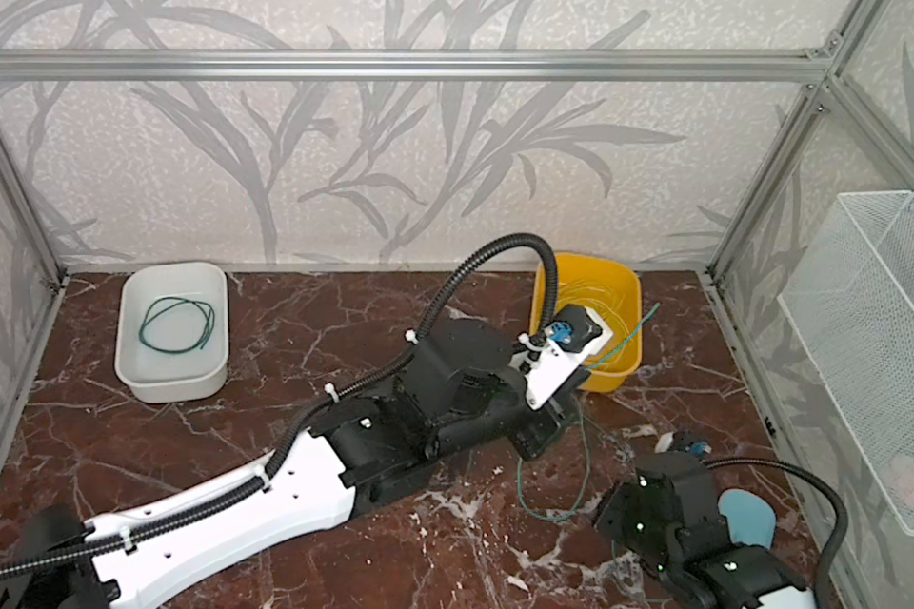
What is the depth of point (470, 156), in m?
1.115
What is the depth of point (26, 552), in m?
0.454
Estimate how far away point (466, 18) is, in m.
0.940
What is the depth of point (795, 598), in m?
0.568
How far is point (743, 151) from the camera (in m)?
1.103
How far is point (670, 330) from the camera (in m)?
1.158
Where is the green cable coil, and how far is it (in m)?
(161, 304), 1.174 m
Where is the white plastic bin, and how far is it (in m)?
(172, 325), 1.151 m
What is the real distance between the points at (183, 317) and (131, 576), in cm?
77.5
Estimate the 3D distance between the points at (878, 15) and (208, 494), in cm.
101.7
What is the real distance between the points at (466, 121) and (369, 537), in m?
0.628
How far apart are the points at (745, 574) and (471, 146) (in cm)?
72.1
